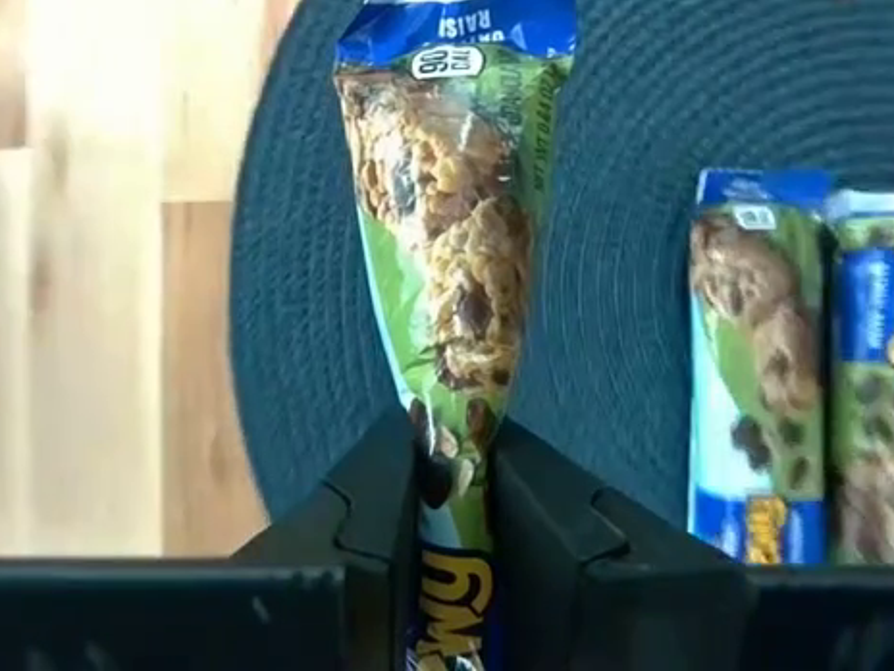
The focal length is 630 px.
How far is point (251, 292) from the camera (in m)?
0.190
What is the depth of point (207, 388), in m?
0.195
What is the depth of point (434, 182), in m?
0.091
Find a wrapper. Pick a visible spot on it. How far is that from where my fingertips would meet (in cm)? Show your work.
Where the fingertips would meet: at (454, 438), depth ≈ 11.0 cm
Wrapper: at (758, 228), depth ≈ 16.5 cm
Forward = object depth − fingertip depth = 16.5 − 11.0 = 5.5 cm
Right of the fingertips ≈ 8.6 cm
Down from the fingertips ≈ -4.6 cm
Distance = √(forward² + right² + down²) = √(5.5² + 8.6² + (-4.6)²) = 11.2 cm
